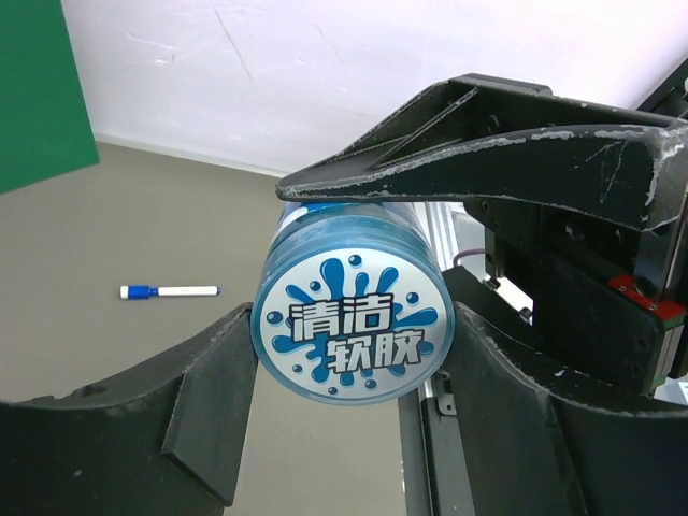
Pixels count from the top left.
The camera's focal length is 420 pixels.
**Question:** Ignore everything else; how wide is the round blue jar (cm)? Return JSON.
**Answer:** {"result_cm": 6.1}

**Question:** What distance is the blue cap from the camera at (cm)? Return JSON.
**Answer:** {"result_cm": 48.9}

